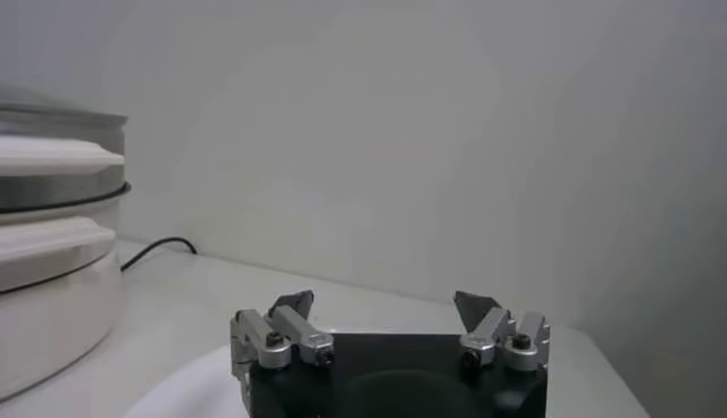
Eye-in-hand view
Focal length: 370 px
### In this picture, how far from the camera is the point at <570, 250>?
Approx. 0.498 m.

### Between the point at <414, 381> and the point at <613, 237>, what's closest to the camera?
The point at <414, 381>.

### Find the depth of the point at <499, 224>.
Approx. 0.513 m.

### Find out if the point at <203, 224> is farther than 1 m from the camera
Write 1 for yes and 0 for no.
0

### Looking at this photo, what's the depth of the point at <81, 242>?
Approx. 0.275 m.

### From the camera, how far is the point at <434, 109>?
Approx. 0.504 m.

